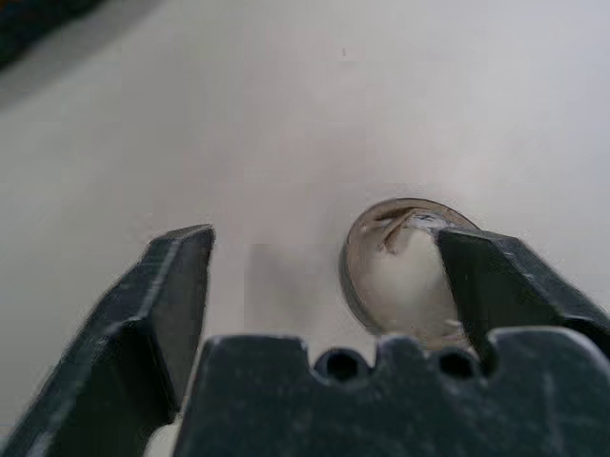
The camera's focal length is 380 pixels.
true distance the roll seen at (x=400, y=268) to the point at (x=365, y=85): 8.5cm
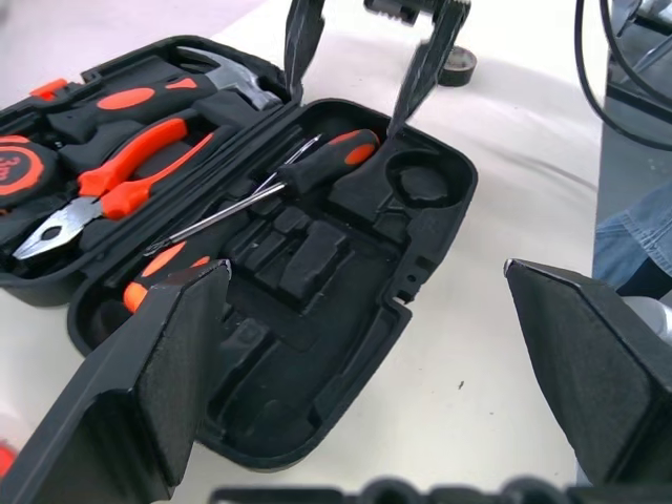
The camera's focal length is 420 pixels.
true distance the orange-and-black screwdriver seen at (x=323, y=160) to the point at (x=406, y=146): 6.4cm
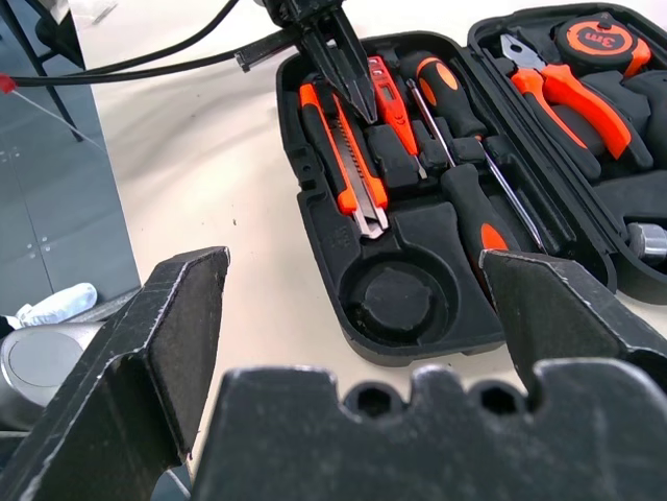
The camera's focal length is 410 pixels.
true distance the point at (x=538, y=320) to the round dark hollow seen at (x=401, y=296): 13.0cm
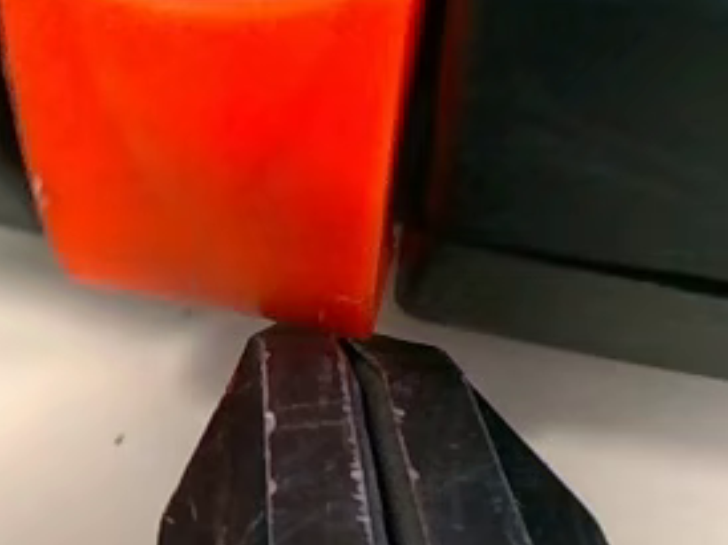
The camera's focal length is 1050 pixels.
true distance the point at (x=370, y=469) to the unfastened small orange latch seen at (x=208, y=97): 2.6cm
